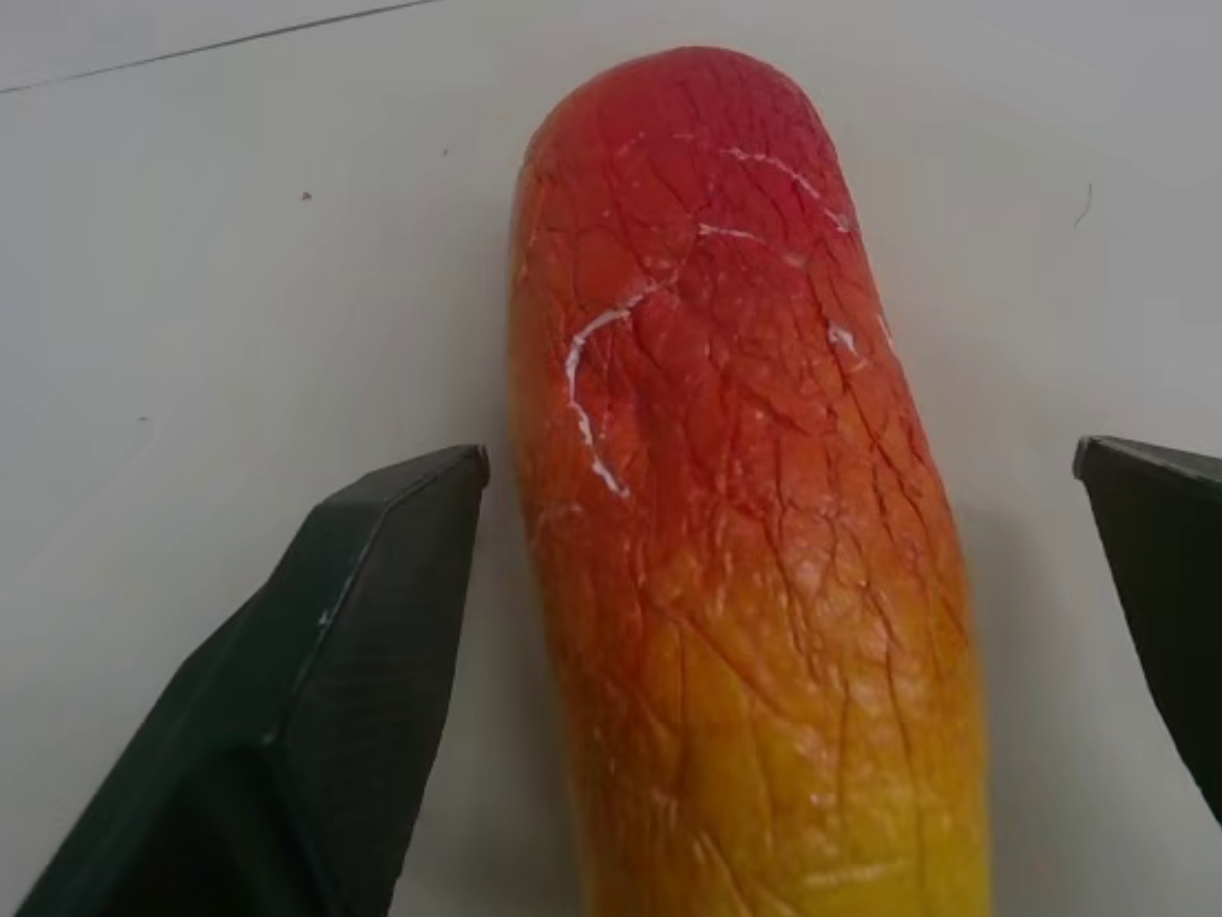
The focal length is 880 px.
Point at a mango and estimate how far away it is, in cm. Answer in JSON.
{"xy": [741, 515], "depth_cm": 7.2}
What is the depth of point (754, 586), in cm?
7.0
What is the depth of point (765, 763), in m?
0.07
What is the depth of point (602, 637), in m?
0.07
